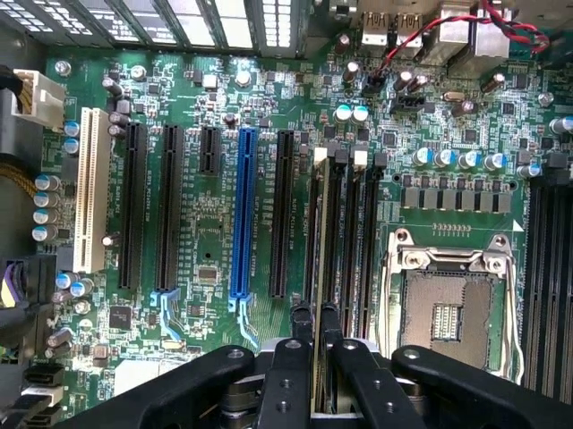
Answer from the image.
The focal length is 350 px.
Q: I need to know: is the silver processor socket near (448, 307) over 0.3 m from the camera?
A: No.
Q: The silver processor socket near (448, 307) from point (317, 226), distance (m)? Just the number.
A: 0.086
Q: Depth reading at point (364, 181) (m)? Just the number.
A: 0.192
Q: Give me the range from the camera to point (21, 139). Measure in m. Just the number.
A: 0.186
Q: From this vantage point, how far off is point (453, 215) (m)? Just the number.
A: 0.196
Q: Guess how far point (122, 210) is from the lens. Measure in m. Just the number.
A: 0.186
